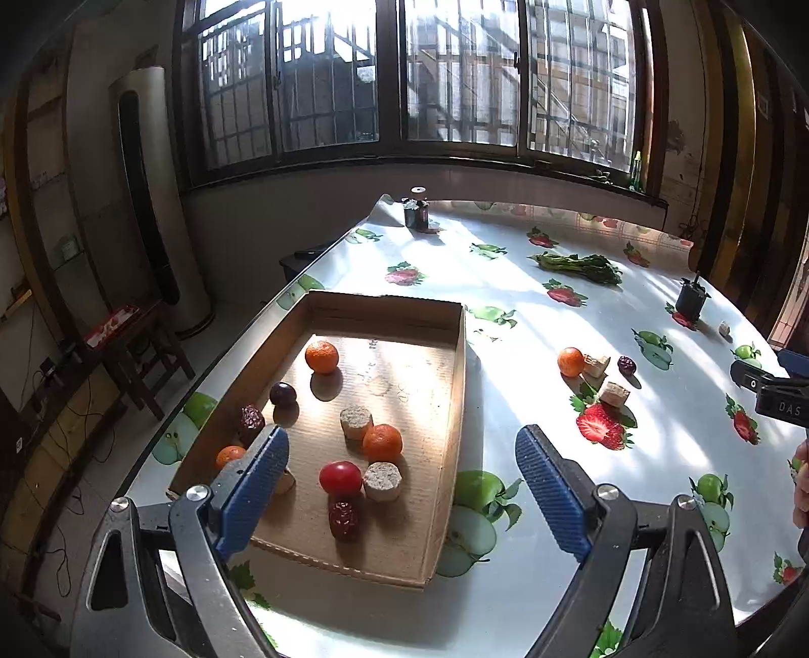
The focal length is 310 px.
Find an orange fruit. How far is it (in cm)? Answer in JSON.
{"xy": [321, 355], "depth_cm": 30.6}
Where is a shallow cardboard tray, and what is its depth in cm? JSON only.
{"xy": [403, 348], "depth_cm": 35.3}
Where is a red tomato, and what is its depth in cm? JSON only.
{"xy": [341, 478], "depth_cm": 20.3}
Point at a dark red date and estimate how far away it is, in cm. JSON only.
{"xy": [344, 515], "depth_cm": 18.8}
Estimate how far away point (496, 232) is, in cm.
68.8
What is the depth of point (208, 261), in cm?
174.9
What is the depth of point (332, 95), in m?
1.239
